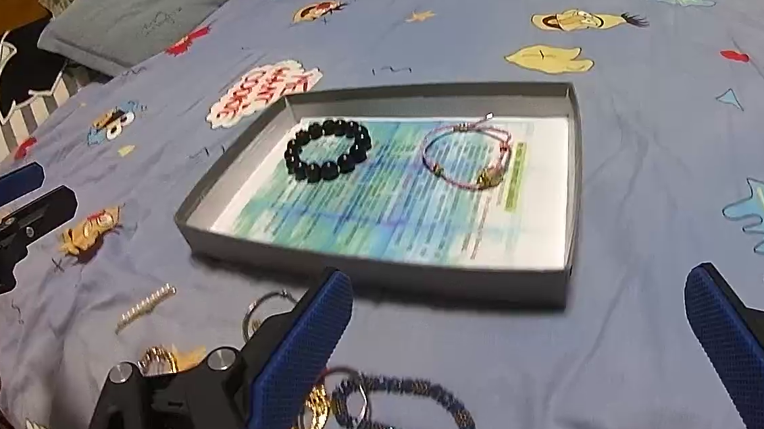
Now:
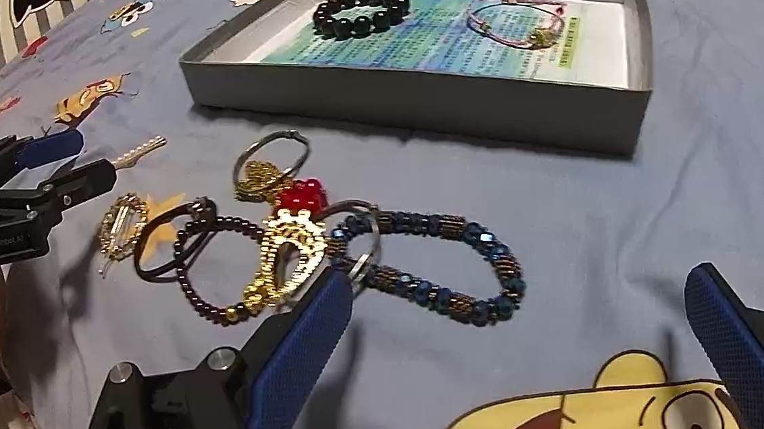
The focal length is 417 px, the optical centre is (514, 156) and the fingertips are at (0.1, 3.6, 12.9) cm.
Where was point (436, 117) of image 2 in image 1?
[402, 284]
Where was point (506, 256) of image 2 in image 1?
[462, 411]
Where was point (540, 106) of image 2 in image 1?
[482, 281]
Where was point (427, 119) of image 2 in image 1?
[395, 284]
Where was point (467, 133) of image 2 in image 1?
[428, 294]
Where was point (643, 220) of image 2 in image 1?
[568, 371]
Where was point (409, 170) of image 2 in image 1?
[384, 335]
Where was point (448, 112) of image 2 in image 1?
[411, 282]
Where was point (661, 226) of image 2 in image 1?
[583, 375]
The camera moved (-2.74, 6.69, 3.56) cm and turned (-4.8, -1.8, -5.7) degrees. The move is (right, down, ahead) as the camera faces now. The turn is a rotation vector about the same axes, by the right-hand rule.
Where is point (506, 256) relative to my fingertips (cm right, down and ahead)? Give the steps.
Match in image 1: (462, 411)
Lens distortion: too large to triangulate
Estimated depth: about 14.2 cm
Right of the camera = (x - centre x) * depth / focal length = (506 - 514) * 14.2 / 417 = -0.3 cm
Down from the camera = (y - centre y) * depth / focal length = (256 - 156) * 14.2 / 417 = 3.4 cm
From the fingertips = (right, down, depth) - fingertips = (-0.3, 3.4, 14.2) - (0.1, 3.6, 12.9) = (-0.4, -0.2, 1.3) cm
Between the fingers? maybe
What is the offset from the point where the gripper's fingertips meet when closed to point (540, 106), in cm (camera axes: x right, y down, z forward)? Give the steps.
Match in image 1: (482, 281)
Lens distortion: small
With the camera's turn undone = (482, 281) rotated by (4.8, 1.8, 5.7) degrees = (485, 241)
Parallax in y = 241 - 106 = 135 px
Pixels from centre = 241 - 156 = 85 px
Depth = (focal length * move down - pixels from centre * move ahead) / parallax = (417 * 6.69 - 85 * 3.56) / 135 = (2789.73 - 302.6) / 135 = 2487.13 / 135 = 18.4 cm
Right of the camera = (x - centre x) * depth / focal length = (540 - 514) * 18.4 / 417 = 1.1 cm
Down from the camera = (y - centre y) * depth / focal length = (106 - 156) * 18.4 / 417 = -2.2 cm
From the fingertips = (right, down, depth) - fingertips = (1.1, -2.2, 18.4) - (0.1, 3.6, 12.9) = (1.0, -5.8, 5.5) cm
Between the fingers? no
